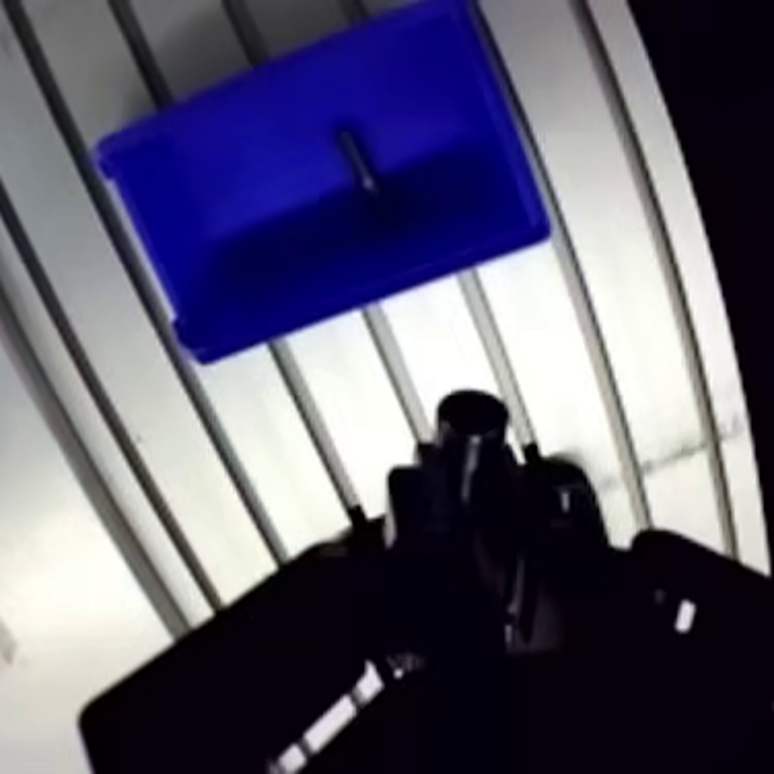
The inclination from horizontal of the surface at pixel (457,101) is 3°.
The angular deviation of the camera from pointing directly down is 21°.
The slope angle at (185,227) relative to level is 59°.
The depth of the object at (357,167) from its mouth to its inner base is 6.9 centimeters.
